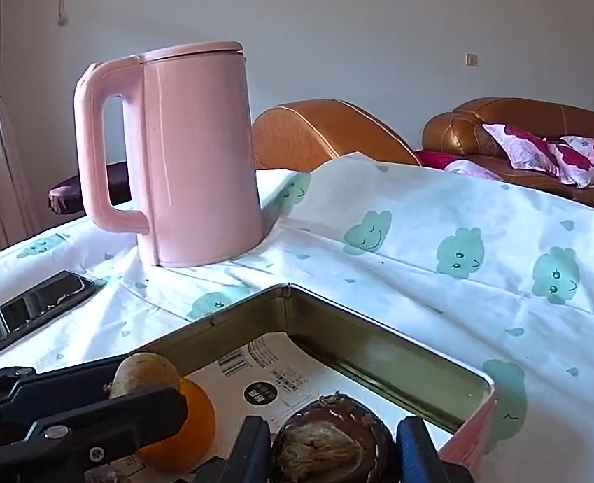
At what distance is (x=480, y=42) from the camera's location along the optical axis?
258.9 centimetres

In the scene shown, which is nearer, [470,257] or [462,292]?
[462,292]

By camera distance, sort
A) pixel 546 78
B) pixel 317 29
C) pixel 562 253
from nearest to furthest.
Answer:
pixel 562 253 < pixel 317 29 < pixel 546 78

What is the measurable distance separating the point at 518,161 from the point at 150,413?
2434 millimetres

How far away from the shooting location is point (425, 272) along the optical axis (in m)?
0.371

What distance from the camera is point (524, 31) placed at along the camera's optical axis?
2632mm

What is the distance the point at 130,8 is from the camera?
196.1 cm

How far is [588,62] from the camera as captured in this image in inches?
112.19

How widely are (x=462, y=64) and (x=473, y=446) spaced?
2.970 m

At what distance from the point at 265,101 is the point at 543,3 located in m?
2.347

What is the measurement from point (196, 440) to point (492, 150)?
2.527m

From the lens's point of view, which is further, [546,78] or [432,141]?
[546,78]

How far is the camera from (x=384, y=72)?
2502 millimetres

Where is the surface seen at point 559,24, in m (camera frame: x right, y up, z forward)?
(2.013, 1.865, 2.678)

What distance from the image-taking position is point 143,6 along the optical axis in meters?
1.982

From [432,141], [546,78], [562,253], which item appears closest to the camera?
[562,253]

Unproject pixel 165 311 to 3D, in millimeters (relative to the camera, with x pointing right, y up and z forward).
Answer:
(-104, -53, 326)

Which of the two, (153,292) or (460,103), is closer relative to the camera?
(153,292)

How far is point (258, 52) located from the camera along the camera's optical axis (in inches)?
89.19

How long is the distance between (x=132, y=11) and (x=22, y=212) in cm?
117.9

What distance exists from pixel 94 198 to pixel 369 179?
28.1 cm

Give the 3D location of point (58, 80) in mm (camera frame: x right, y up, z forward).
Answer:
(-1275, 913, 1946)

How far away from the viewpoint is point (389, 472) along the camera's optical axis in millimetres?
100
